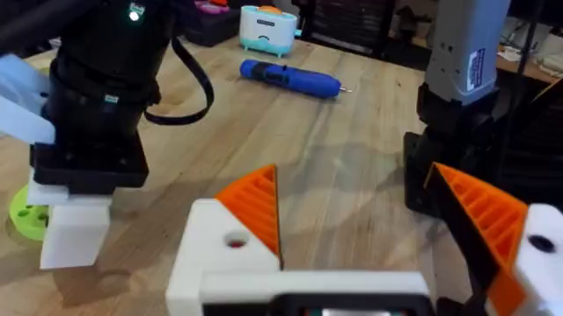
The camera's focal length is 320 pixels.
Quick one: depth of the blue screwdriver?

Roughly 623 mm from the viewpoint.

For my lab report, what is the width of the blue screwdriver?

Just about 44 mm.

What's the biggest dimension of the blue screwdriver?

About 231 mm.

